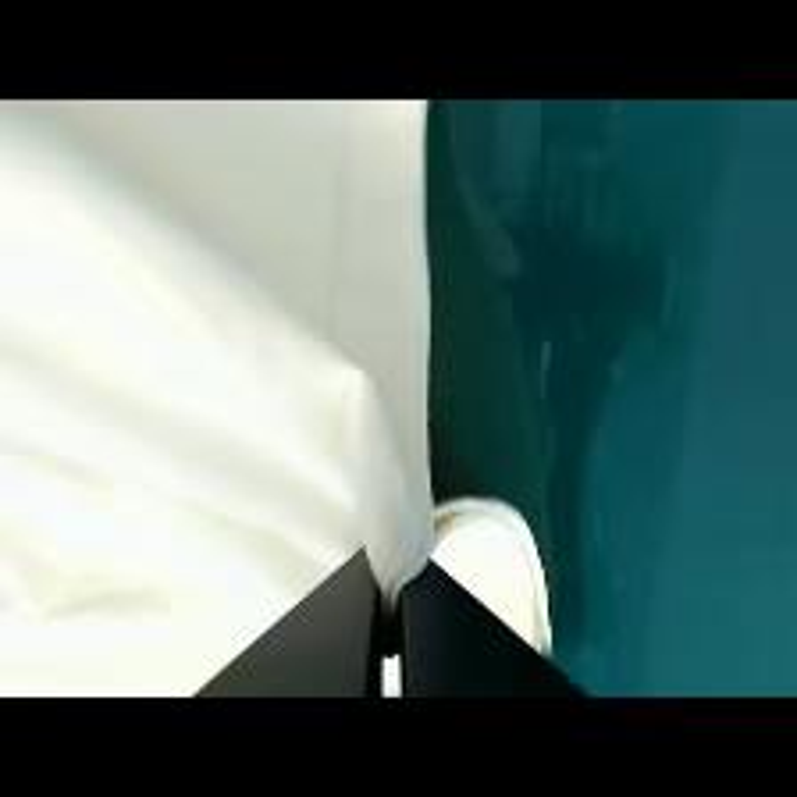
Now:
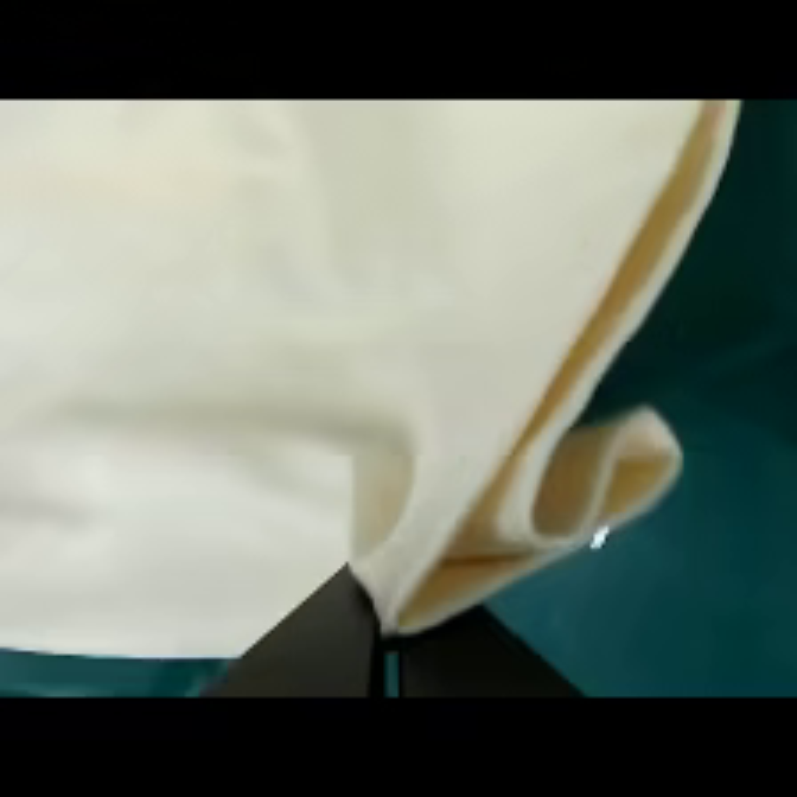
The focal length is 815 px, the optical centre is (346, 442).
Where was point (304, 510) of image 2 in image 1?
[239, 610]
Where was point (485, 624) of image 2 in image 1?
on the gripper
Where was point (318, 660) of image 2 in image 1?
on the gripper
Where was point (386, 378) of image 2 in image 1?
[322, 516]
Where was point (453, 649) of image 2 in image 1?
on the gripper
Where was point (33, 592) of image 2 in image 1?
out of view
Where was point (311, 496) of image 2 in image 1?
[246, 599]
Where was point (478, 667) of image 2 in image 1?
on the gripper
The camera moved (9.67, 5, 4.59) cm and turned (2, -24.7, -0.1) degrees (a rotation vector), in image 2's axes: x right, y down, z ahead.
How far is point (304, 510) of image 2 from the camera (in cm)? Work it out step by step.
Match in image 1: (239, 610)
Lens distortion: small
With the camera's turn undone = (239, 610) rotated by (-2, 24.7, 0.1) degrees = (599, 647)
Parallax in x = 599 - 304 = 295 px
Pixels from centre = 599 - 346 = 253 px
Depth = (focal length * move right - pixels from centre * move ahead) / parallax = (815 * 9.67 - 253 * 4.59) / 295 = (7881.05 - 1161.27) / 295 = 6719.78 / 295 = 22.8 cm
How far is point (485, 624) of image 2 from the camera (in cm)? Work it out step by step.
Match in image 1: it moves with the camera, so can't triangulate
Estimated depth ~ 12.9 cm
